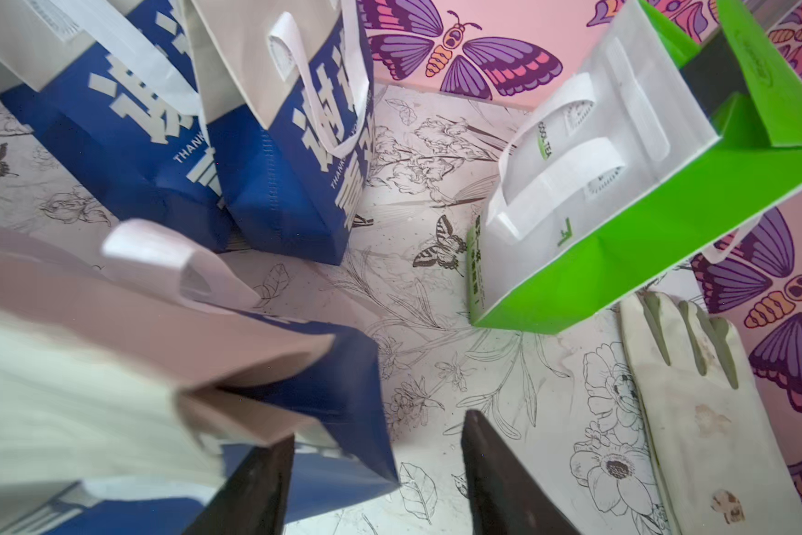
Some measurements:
left-right and up-down from the gripper axis to the green bag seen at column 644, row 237: Right by 179 mm, up by 4 mm.
shift to point the fingers at the stained white glove: Right by 346 mm, down by 246 mm.
fingers to the stained white glove forward along the approach axis: 119 mm.
fingers to the green bag forward along the approach axis: 131 mm.
